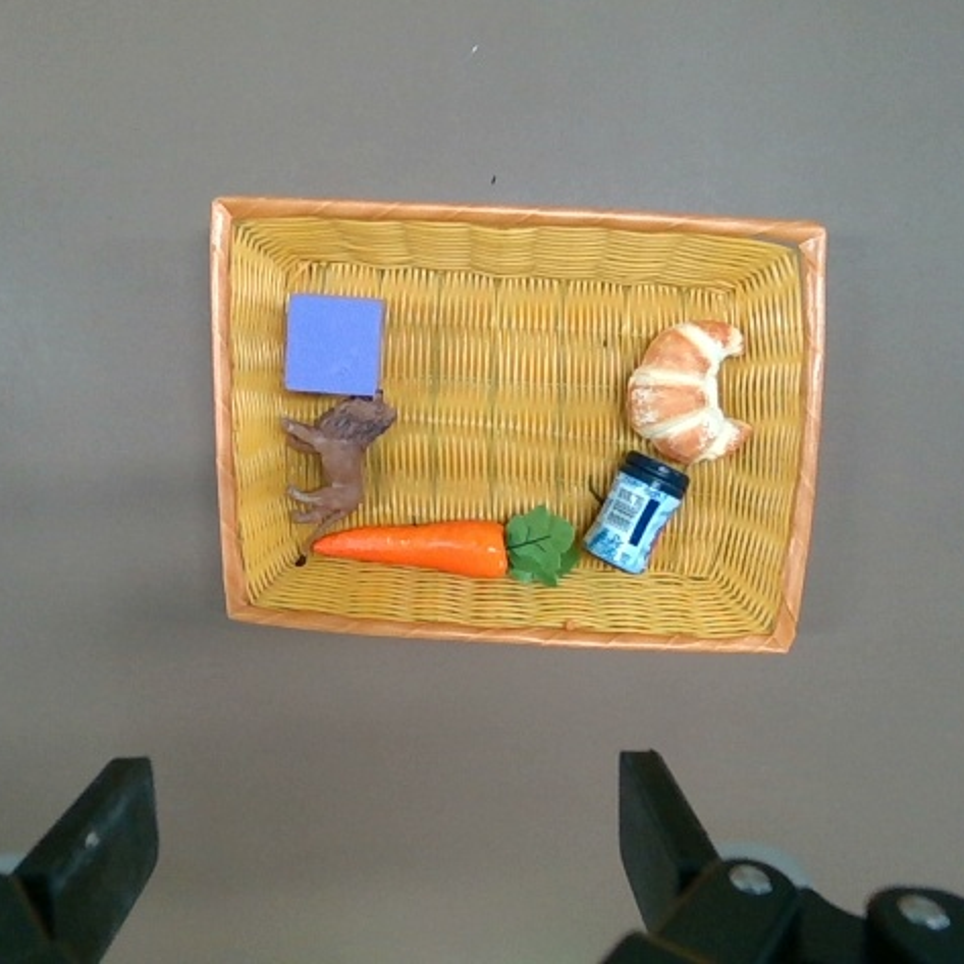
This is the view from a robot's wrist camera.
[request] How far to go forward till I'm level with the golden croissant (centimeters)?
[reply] 37.0 cm
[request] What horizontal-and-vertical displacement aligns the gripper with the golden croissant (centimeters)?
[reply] right by 17.0 cm, then up by 6.1 cm
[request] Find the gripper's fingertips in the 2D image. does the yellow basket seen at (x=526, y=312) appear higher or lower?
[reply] higher
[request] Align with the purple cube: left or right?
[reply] left
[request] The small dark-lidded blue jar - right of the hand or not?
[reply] yes
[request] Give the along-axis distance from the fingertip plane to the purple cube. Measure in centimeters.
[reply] 35.6 cm
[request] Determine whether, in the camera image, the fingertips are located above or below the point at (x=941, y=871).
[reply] above
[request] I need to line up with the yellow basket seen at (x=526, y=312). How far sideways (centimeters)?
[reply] right by 7.5 cm
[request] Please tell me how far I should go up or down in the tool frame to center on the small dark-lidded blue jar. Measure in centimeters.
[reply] up by 0.8 cm
